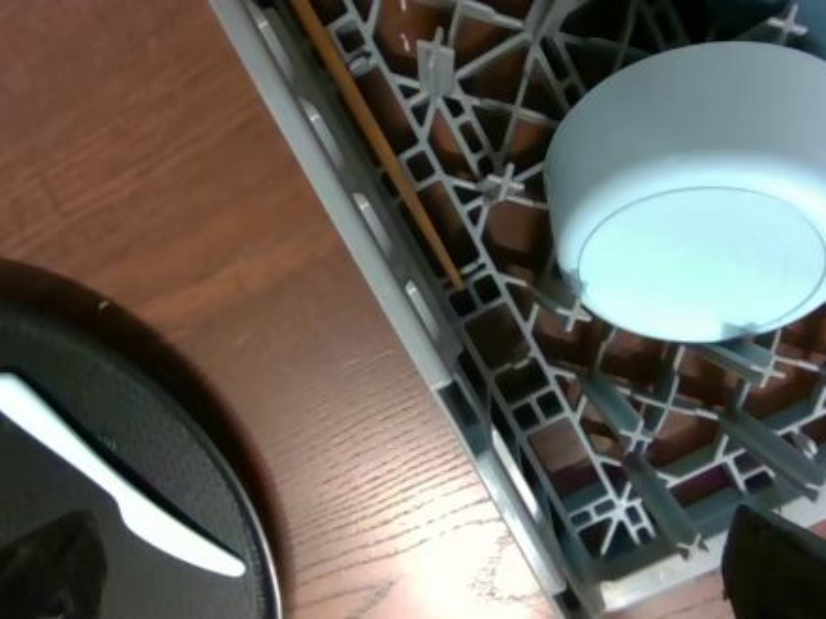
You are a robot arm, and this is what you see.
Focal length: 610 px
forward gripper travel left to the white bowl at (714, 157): 12 centimetres
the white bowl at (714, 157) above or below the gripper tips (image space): above
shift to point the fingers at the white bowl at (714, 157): 9 centimetres right, 4 centimetres up
